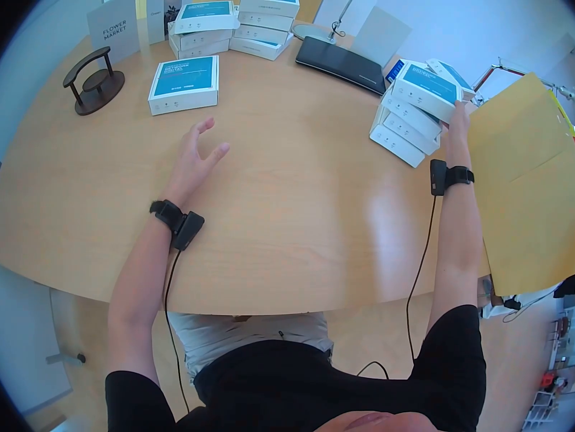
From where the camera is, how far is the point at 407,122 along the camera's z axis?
1.600 feet

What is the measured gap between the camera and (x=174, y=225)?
35.0 centimetres

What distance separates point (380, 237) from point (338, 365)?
0.852 m

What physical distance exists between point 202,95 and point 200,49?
0.249 meters

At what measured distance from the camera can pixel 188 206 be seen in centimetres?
39.2

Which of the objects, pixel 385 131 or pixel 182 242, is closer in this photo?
pixel 182 242

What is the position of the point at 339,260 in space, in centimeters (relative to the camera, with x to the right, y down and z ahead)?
(10.7, 9.1, 44.4)

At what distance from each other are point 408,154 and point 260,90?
0.466 m

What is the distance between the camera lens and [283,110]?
54.9 cm

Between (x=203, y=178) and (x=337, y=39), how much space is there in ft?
2.904

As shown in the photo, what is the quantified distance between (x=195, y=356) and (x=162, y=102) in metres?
0.652

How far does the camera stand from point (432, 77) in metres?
0.418

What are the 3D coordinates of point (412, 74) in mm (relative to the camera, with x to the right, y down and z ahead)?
(311, -367, 417)

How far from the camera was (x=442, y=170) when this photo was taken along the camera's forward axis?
1.155 feet

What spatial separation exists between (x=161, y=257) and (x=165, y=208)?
8.5cm

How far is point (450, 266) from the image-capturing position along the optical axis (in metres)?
0.303

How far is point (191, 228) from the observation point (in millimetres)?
367

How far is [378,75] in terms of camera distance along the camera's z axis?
67.9 cm

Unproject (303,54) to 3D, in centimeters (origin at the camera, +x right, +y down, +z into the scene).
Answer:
(4.6, -55.6, 61.6)
